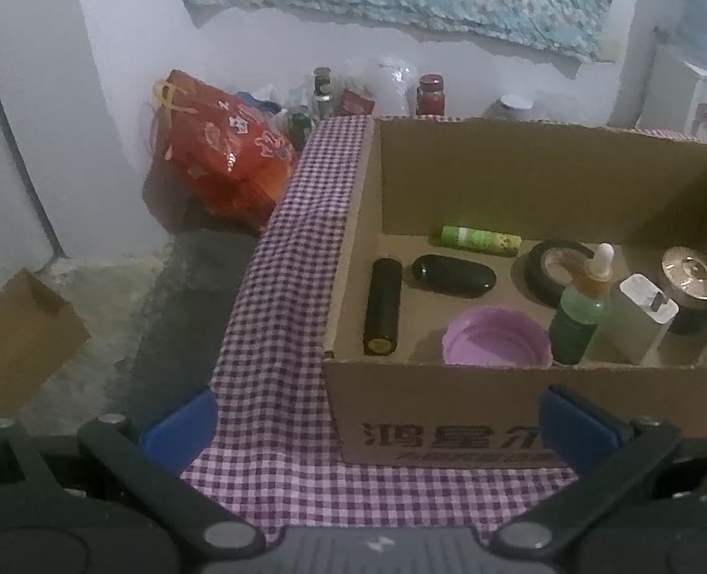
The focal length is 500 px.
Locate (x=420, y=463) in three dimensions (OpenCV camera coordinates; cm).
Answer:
(4.1, 11.0, 29.7)

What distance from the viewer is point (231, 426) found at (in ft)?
1.082

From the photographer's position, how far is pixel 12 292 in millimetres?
952

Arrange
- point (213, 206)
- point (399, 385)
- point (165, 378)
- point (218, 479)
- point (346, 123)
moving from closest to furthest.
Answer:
point (399, 385) < point (218, 479) < point (346, 123) < point (165, 378) < point (213, 206)

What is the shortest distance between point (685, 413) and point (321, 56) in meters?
1.430

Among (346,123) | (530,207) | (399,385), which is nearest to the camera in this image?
(399,385)

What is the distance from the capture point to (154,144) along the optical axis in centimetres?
110.0

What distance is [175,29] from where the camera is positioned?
3.900ft

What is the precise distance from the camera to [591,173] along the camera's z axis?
0.379 m

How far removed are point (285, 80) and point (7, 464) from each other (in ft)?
5.072

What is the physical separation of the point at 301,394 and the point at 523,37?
4.571ft

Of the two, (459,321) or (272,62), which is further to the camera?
(272,62)

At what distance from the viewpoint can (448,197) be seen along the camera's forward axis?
41.9 centimetres

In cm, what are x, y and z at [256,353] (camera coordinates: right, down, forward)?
(-7.2, 5.0, 36.8)

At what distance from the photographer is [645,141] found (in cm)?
35.0

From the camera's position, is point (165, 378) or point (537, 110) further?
point (537, 110)

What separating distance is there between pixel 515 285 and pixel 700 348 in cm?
17.6

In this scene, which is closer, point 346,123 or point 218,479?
point 218,479

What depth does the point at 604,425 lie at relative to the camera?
0.097 metres

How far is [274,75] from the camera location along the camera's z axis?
4.754 ft

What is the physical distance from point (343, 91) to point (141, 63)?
2.116 feet

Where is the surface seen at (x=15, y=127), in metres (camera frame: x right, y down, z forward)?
(-0.785, -0.354, 0.926)

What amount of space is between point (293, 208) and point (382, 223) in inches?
3.76
